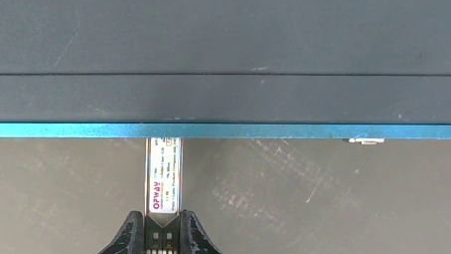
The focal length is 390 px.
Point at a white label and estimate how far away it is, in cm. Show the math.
Position in the image: (165, 150)
Edges: (148, 175), (179, 176)
Span in pixels = √((179 - 148)² + (176 - 175)²) = 31 px
Actual span ≈ 1.1 cm
Distance from the camera = focal length · actual span / span in pixels = 390 · 1.1 / 31 = 13.8 cm
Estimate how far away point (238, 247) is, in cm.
18.2
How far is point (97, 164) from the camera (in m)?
0.174
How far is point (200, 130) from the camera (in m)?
0.129
